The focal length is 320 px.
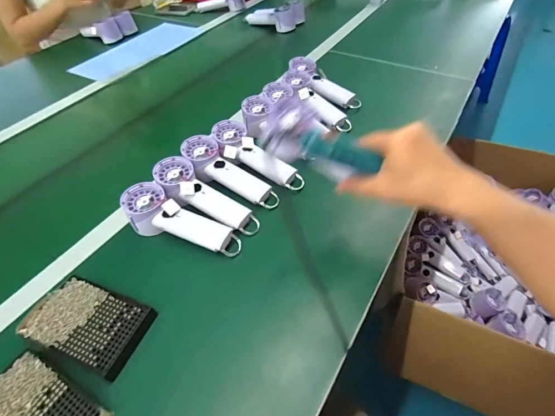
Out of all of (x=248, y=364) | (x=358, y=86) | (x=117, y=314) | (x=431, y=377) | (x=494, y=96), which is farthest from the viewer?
(x=494, y=96)

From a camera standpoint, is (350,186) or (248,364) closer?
(350,186)

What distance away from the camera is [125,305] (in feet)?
1.42

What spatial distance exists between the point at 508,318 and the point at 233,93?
1.16 meters

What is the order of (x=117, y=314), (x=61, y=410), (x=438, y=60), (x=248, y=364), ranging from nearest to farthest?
1. (x=61, y=410)
2. (x=117, y=314)
3. (x=248, y=364)
4. (x=438, y=60)

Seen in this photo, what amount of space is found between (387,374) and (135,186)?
3.157 ft

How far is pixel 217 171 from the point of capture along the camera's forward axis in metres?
0.56

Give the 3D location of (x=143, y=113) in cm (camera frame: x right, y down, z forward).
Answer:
(-46.5, -33.0, 112.1)

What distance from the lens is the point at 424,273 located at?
3.197ft

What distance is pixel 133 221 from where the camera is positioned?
0.50m

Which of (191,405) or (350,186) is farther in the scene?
(191,405)

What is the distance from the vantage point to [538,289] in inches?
13.35

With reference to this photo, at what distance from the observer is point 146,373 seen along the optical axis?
0.45m

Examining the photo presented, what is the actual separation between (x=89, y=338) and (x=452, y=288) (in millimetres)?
941

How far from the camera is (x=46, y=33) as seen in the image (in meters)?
1.11

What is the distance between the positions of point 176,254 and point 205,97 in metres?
0.85

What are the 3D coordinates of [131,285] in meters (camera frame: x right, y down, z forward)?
(-0.219, 0.116, 0.491)

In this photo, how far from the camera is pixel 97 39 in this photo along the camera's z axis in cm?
118.2

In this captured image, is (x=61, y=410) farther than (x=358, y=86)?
No

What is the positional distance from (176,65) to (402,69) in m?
0.76

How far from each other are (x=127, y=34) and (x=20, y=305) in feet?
3.28

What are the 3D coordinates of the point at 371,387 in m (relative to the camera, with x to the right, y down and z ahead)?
(0.300, 0.569, 1.023)

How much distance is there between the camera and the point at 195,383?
0.48 meters
